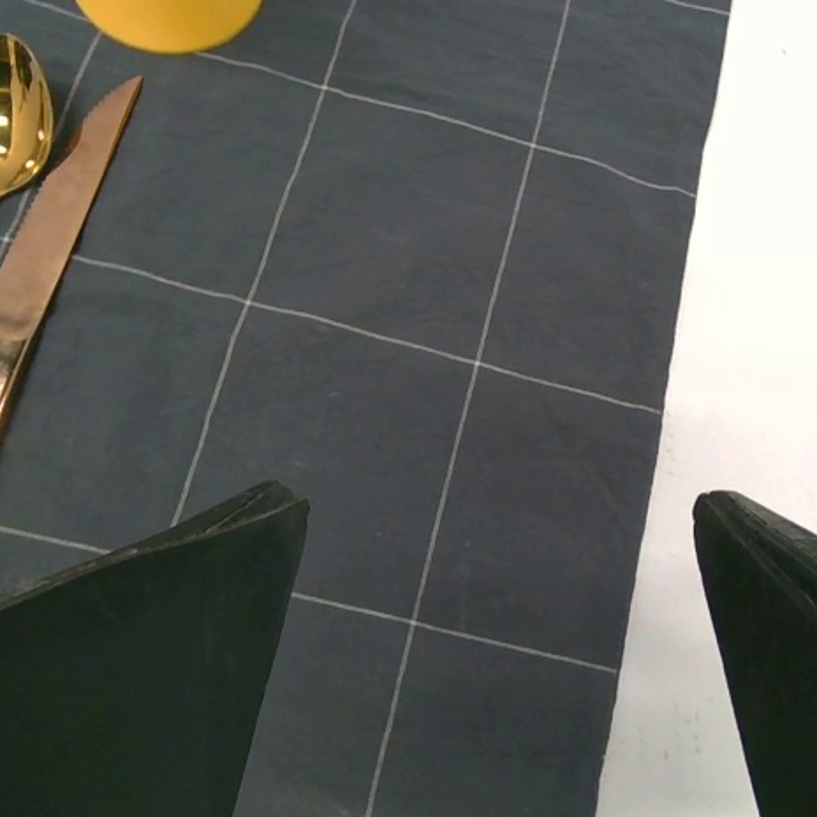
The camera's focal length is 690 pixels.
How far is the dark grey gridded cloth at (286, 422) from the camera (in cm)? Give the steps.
True size ≈ 22.9 cm
Edge pixels: (13, 422), (659, 422)
Size in pixels = 659 − 13 = 646 px
Depth = focal length × true size / size in pixels = 690 × 22.9 / 646 = 24.5 cm
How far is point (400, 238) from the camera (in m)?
0.267
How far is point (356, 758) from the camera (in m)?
0.227
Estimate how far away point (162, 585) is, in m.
0.090
